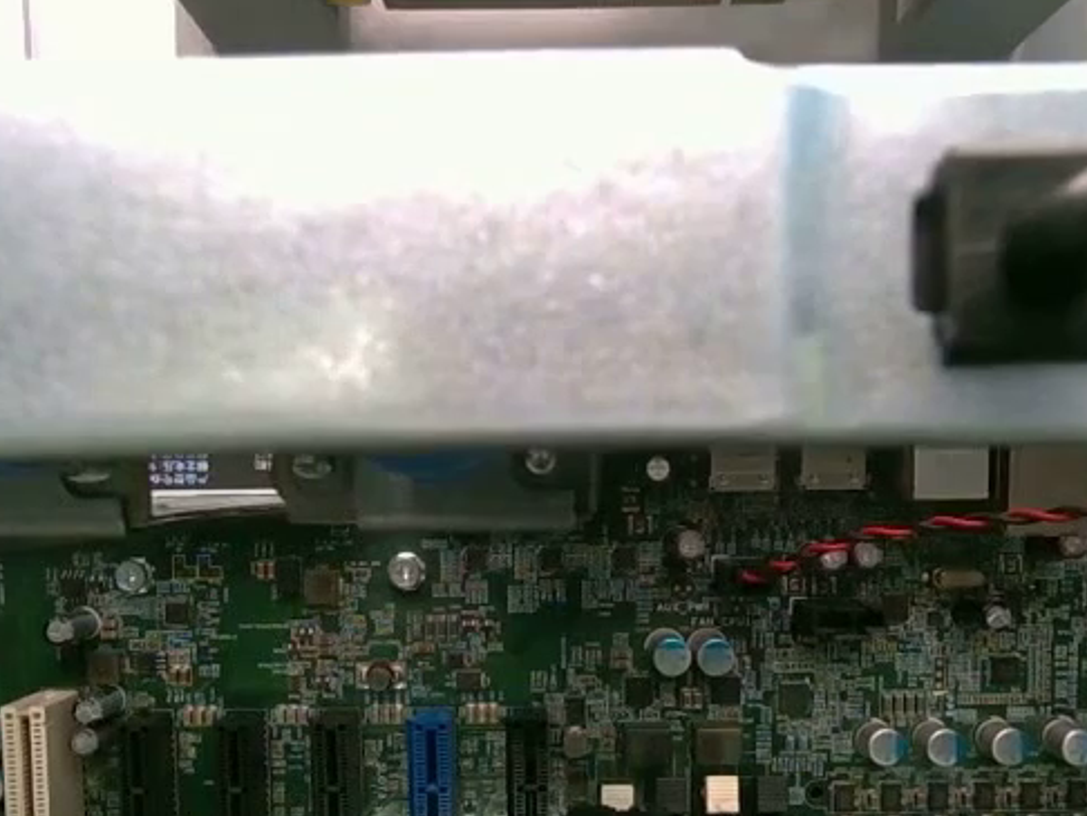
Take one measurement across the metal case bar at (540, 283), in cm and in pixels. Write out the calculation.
True span: about 1.6 cm
Opposite edges: (538, 51), (543, 440)
Span in pixels = sqrt((543 - 538)^2 + (440 - 51)^2) = 389 px
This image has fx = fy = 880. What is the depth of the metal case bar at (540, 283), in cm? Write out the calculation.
Depth = focal length * true span / span in pixels = 880 * 1.6 / 389 = 3.6 cm
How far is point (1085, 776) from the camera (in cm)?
19.3
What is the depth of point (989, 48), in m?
0.191
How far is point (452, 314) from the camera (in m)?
0.038
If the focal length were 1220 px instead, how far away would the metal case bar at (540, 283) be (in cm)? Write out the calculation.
Depth = focal length * true span / span in pixels = 1220 * 1.6 / 389 = 5.0 cm
